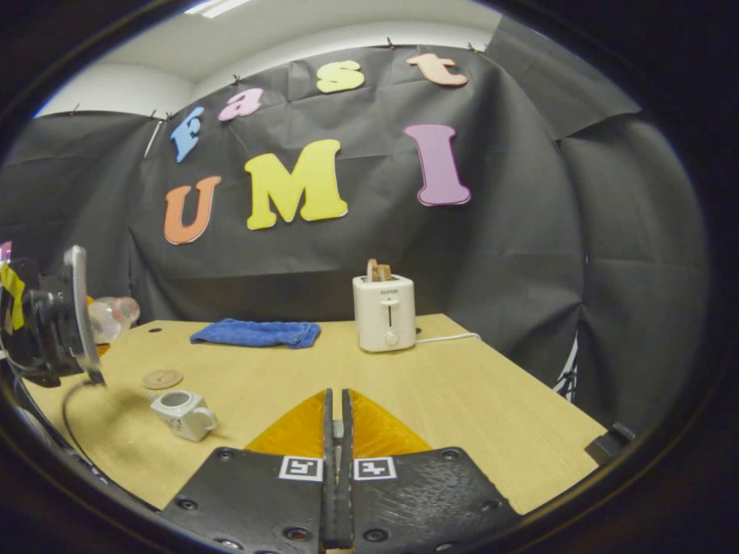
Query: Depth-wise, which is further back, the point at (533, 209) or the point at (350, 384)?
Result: the point at (533, 209)
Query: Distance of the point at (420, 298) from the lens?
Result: 76.5 centimeters
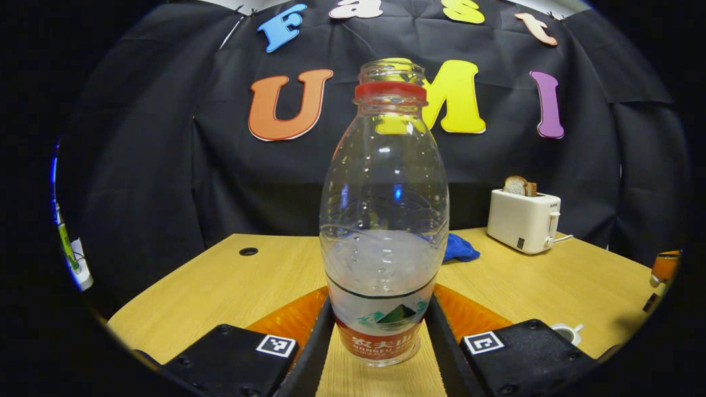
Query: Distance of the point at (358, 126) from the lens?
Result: 8.9 centimeters
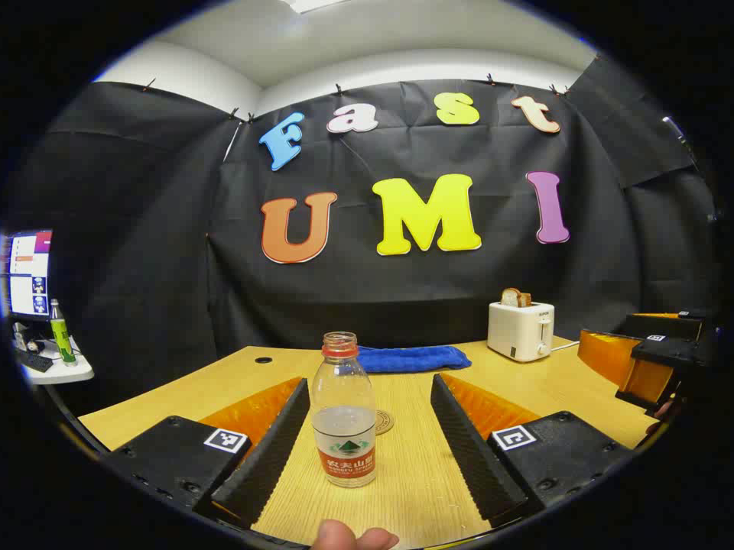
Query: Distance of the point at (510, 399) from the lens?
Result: 31.4 centimeters
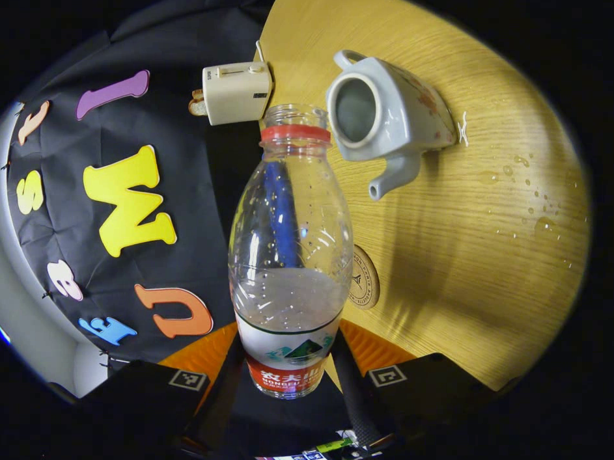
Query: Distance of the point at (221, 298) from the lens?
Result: 60.4 centimeters
